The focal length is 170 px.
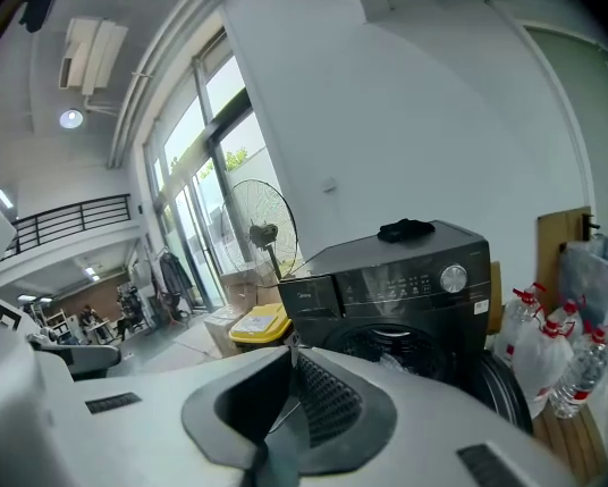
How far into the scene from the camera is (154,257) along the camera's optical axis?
3102mm

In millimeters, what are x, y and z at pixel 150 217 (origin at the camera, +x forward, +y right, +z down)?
(3102, -3485, -689)

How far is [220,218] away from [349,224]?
6.091ft

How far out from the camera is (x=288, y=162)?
50.50 inches

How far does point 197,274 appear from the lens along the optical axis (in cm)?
290.3

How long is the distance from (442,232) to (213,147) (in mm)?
2541

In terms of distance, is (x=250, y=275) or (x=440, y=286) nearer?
(x=440, y=286)

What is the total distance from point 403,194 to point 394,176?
125 millimetres

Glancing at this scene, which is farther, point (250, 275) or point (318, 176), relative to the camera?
point (250, 275)

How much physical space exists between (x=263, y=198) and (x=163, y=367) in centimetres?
227.8

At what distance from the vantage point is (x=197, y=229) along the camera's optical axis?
251.6 centimetres

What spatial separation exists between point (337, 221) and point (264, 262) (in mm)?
645

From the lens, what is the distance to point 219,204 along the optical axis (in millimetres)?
2220

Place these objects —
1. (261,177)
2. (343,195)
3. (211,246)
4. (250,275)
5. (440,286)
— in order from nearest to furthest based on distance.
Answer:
(440,286)
(343,195)
(250,275)
(261,177)
(211,246)

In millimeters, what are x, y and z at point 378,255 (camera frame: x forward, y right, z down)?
(465, 210, 33)

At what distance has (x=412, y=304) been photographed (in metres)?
0.36

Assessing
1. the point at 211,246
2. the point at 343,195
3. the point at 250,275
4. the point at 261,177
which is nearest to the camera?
the point at 343,195

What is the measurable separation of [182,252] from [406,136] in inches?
150.19

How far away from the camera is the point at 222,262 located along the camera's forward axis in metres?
2.47

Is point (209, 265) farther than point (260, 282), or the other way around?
point (209, 265)

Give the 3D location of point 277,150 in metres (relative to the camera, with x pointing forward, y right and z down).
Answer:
(1.299, -0.207, -0.752)

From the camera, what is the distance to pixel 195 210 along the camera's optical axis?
8.046 ft

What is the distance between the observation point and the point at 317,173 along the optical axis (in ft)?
3.96
